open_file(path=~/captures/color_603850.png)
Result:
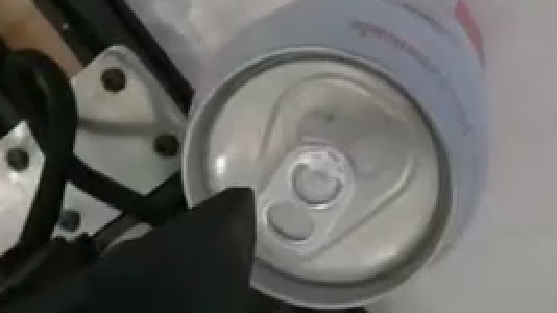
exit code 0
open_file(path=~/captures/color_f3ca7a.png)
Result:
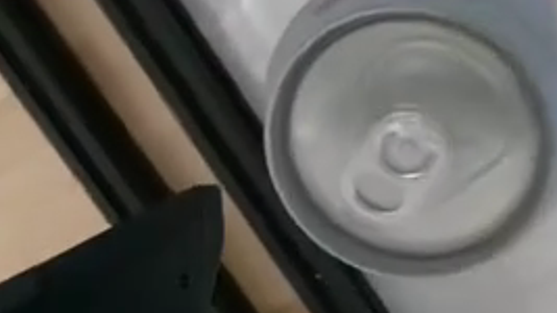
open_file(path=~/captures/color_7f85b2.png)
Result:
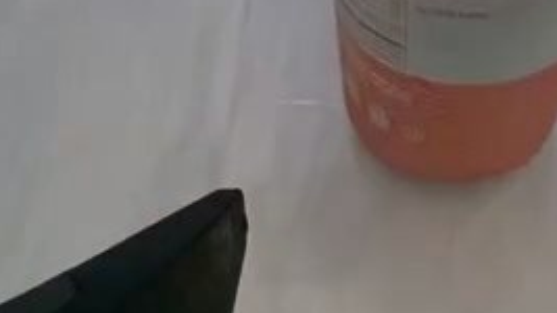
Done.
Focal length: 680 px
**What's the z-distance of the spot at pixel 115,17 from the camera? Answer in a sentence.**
I'd estimate 25.4 cm.

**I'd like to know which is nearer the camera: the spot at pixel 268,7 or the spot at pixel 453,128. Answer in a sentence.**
It's the spot at pixel 453,128.

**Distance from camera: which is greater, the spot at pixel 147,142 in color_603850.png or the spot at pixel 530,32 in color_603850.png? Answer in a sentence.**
The spot at pixel 147,142 in color_603850.png, it's more distant.

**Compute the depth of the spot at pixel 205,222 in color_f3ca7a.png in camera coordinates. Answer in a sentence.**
The spot at pixel 205,222 in color_f3ca7a.png sits about 10.3 cm away.

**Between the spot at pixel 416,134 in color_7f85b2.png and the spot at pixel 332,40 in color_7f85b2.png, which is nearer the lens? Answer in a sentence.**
I'd say the spot at pixel 416,134 in color_7f85b2.png.

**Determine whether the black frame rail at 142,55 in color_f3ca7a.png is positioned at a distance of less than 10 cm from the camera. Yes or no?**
No.

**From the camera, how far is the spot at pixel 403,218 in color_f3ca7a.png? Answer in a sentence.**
I'd say 13.4 cm.

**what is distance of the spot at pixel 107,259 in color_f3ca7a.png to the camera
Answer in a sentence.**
I'd say 8.3 cm.

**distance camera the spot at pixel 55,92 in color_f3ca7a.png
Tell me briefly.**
About 27.9 cm.

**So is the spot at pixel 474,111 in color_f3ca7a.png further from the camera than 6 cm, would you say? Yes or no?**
Yes.

